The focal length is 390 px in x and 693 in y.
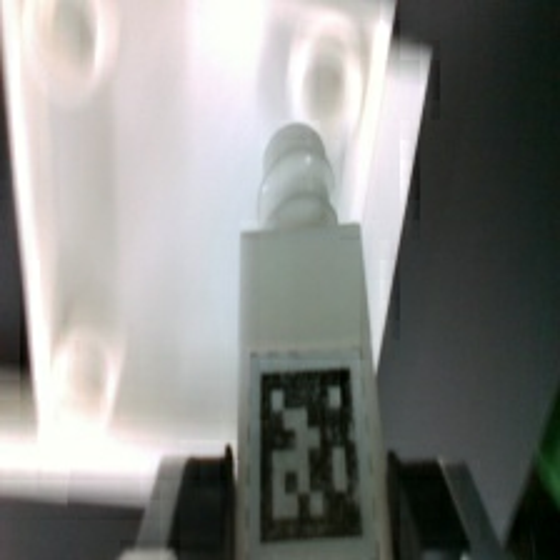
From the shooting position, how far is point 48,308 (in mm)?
225

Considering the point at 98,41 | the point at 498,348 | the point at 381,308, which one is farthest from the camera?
the point at 498,348

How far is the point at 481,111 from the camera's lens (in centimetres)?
22.1

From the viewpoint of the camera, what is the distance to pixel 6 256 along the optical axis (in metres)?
0.217

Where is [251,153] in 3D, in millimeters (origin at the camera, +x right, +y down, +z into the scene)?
(-18, -37, 214)

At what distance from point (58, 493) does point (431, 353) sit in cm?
26.0

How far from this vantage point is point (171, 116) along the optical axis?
0.674 ft

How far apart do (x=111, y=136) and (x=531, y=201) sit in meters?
0.243

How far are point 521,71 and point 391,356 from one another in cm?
12.0

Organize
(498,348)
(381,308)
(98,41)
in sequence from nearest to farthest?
(98,41) < (381,308) < (498,348)

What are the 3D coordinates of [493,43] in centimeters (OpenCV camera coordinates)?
(11.2, -6.9, 21.1)

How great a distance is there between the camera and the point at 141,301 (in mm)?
232

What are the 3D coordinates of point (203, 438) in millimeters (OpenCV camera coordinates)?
(-48, 55, 236)

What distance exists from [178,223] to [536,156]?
20.9 cm

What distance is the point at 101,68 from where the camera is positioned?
19.6 centimetres

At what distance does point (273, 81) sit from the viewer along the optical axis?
204mm

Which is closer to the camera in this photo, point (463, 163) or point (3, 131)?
point (3, 131)

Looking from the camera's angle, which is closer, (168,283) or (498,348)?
(168,283)

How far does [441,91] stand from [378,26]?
43 millimetres

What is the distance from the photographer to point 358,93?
20.9cm

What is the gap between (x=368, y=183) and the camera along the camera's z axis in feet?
0.731

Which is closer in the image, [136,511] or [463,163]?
[463,163]
